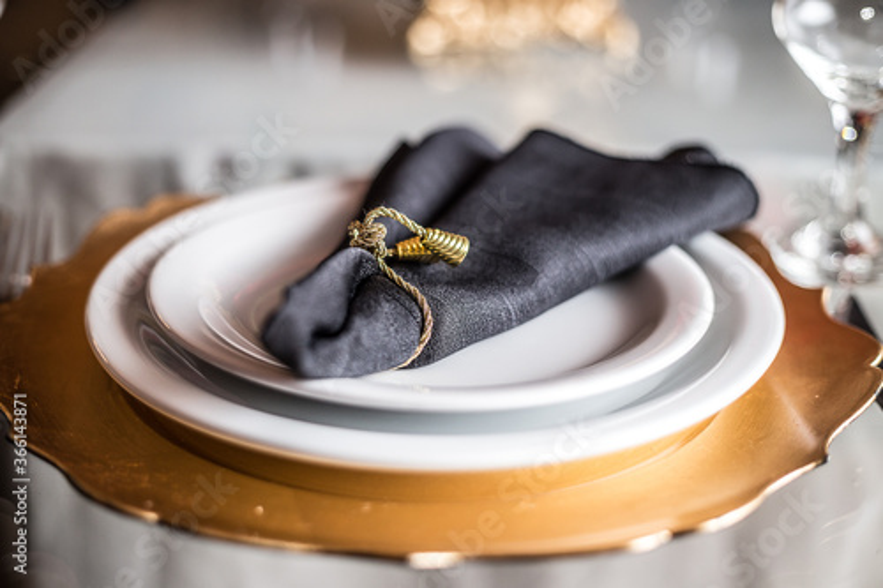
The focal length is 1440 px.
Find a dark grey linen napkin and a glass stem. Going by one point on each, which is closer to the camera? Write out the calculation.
Dark grey linen napkin: pixel (511, 249), depth ~ 59.8 cm
Glass stem: pixel (850, 161), depth ~ 70.7 cm
Compare the depths: 59.8 < 70.7
Closer to the camera: dark grey linen napkin
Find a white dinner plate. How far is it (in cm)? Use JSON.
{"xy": [421, 437], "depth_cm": 47.5}
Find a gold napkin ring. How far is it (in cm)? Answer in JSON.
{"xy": [408, 253], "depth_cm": 56.8}
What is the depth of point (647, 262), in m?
0.621
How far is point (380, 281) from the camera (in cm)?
53.5
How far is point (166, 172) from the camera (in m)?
0.807
